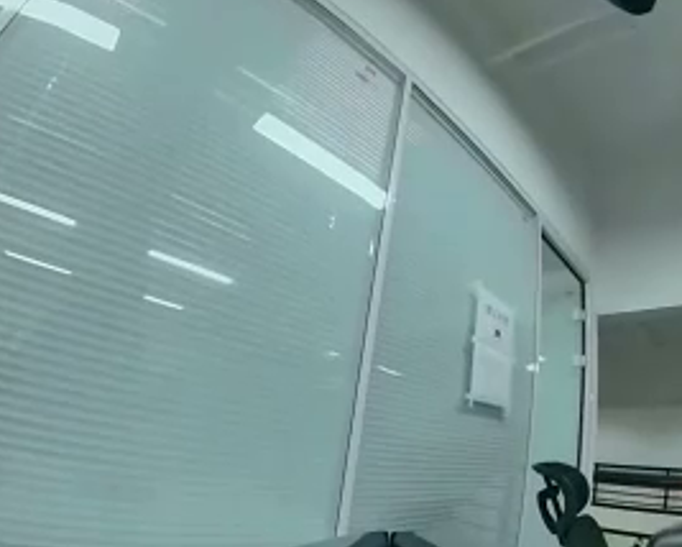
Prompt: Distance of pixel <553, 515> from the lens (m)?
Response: 0.807 m.

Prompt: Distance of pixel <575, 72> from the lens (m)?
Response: 2.479 m.

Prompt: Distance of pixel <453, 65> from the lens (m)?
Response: 1.837 m.

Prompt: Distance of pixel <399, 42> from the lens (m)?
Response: 1.567 m.

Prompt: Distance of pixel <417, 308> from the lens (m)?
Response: 1.281 m.

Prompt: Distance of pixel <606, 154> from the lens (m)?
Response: 2.955 m.

